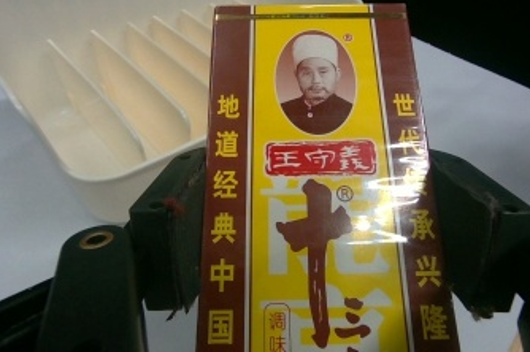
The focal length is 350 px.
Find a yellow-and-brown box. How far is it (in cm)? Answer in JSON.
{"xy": [322, 265], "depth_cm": 7.3}
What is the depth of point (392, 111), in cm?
8.6
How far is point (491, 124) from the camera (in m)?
0.326
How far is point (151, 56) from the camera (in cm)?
24.6
